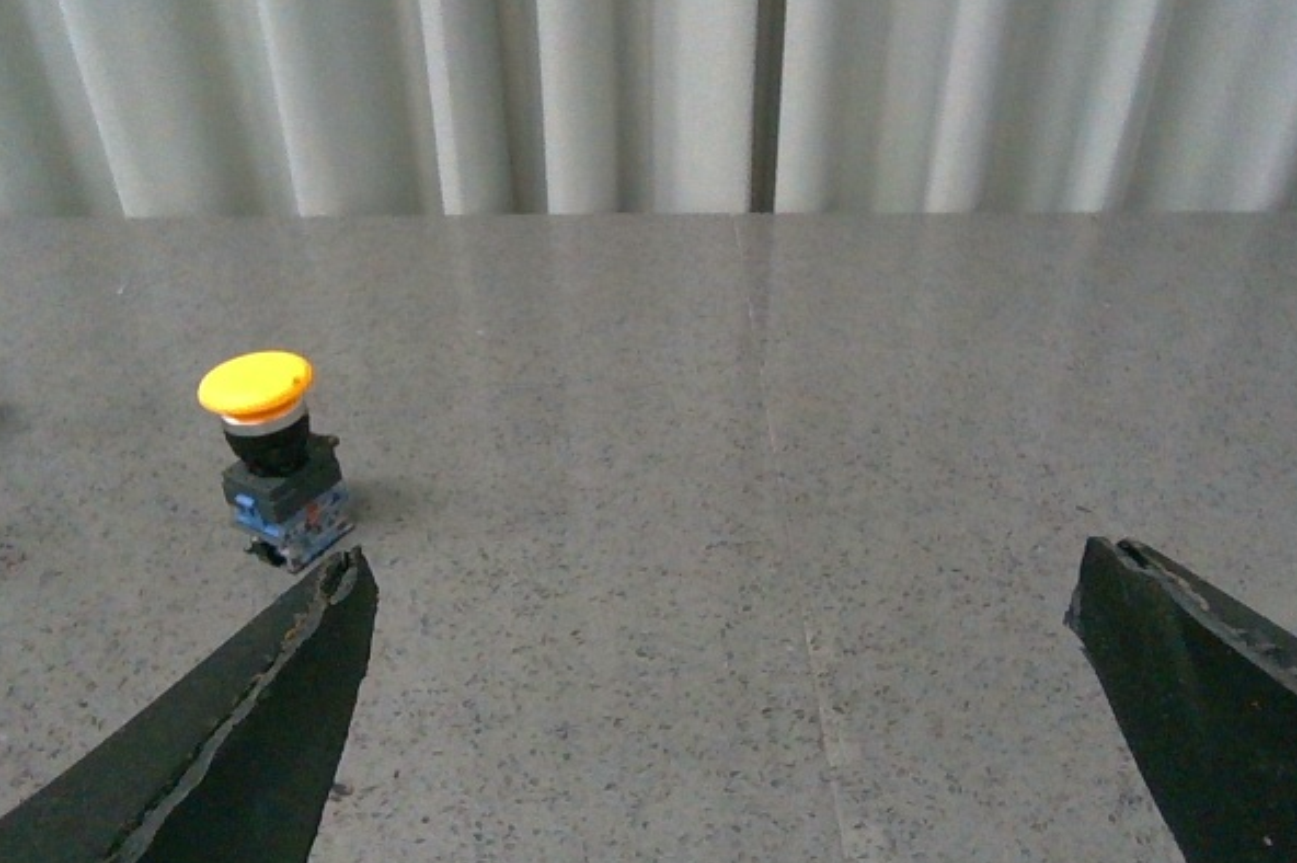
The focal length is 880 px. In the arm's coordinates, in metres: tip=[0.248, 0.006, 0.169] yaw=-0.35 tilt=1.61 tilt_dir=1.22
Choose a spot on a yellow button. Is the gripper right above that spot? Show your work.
Yellow button: at (270, 461)
Spot straight below the gripper: below the picture
Error right in the picture ≈ -0.139 m
Error up in the picture ≈ 0.179 m
Picture right, in the arm's axes = (cos(yaw), sin(yaw)) = (cos(-0.35), sin(-0.35)) = (0.939, -0.343)
Picture up, in the arm's axes = (-sin(yaw), cos(yaw)) = (0.343, 0.939)
Move = error right · picture right + error up · picture up = -0.139 · (0.939, -0.343) + 0.179 · (0.343, 0.939) = (-0.069, 0.216) m
Target = tip + move = (0.248, 0.006) + (-0.069, 0.216) = (0.179, 0.222) m
Distance to move = √((-0.069)² + 0.216²) = 0.227 m
Lined up (within 0.02 m)? 0.227 ≥ 0.02, so no
